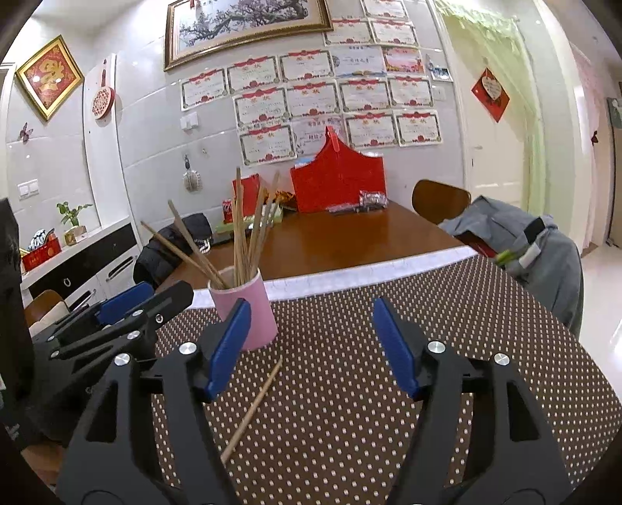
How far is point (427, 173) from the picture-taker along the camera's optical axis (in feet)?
3.851

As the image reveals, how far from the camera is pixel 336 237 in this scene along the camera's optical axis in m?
0.710

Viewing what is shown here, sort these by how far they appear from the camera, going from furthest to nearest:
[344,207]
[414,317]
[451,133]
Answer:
[451,133], [344,207], [414,317]

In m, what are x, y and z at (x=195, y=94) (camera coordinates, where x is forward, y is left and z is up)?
(0.997, 0.617, 0.772)

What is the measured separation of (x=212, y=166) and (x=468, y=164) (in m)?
1.452

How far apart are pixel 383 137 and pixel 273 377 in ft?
3.848

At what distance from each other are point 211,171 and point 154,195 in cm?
40.6

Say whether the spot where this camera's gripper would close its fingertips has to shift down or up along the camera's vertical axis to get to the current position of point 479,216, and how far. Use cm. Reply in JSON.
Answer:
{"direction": "up", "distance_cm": 10.0}

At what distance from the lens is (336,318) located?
0.362 meters

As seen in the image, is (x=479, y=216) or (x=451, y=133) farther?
(x=451, y=133)

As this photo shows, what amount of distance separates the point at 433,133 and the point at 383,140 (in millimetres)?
309

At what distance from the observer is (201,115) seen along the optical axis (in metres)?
1.042

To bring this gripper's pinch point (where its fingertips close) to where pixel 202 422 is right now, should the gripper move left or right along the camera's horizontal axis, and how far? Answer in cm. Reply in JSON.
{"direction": "left", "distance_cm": 3.1}

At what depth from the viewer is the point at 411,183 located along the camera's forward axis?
1.193 m

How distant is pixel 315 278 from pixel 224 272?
0.200 m

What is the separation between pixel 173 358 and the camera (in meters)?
0.065

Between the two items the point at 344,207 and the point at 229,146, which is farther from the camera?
the point at 229,146

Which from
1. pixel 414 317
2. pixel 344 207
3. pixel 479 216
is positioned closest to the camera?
pixel 414 317

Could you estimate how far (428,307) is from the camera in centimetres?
33.7

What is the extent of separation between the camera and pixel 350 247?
622 mm

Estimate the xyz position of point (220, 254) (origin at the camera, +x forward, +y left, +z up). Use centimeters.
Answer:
(72.8, 29.2, -4.7)

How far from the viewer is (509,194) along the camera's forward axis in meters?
1.280

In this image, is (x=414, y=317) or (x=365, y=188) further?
(x=365, y=188)

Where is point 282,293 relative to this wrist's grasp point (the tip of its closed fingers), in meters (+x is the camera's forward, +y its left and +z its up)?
(0.322, 0.057, -0.066)

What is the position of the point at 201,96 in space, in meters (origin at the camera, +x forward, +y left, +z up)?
(1.003, 0.581, 0.759)

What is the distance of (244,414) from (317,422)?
84 millimetres

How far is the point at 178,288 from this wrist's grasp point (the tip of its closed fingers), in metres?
0.087
